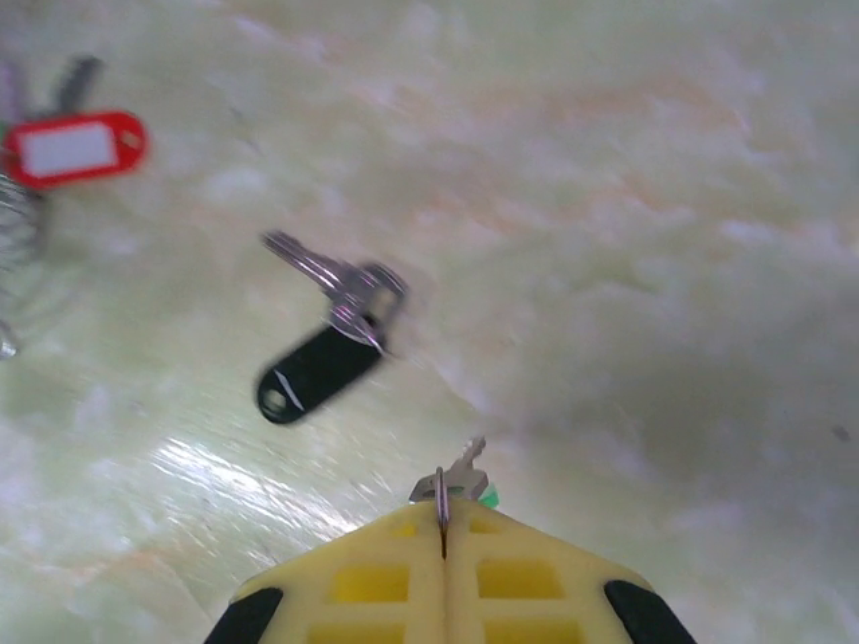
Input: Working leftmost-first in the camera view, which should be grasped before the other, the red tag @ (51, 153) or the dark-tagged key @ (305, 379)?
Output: The red tag
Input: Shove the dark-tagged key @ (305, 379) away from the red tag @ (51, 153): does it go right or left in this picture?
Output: Right
